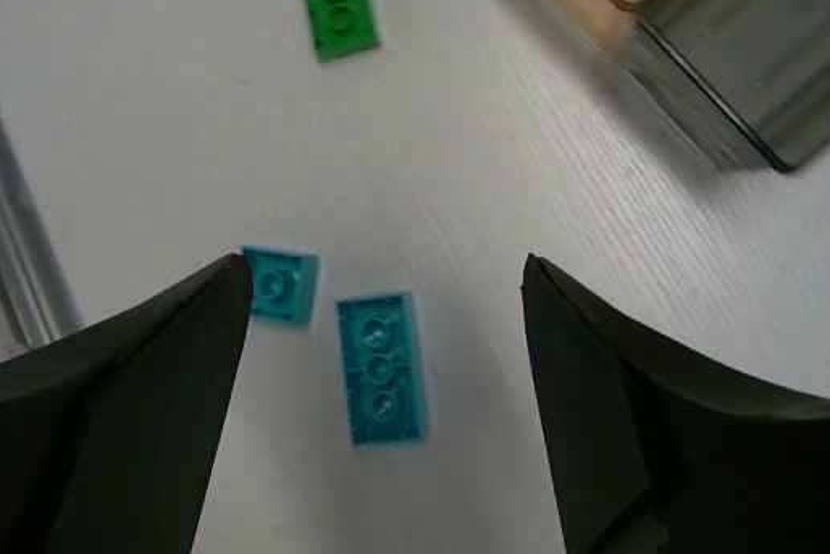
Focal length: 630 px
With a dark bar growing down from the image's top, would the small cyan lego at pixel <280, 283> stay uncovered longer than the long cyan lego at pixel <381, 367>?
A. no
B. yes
A
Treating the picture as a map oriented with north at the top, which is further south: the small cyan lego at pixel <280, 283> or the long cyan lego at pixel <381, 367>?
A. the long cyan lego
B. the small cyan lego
A
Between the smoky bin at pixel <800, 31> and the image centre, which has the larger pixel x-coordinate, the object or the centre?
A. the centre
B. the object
B
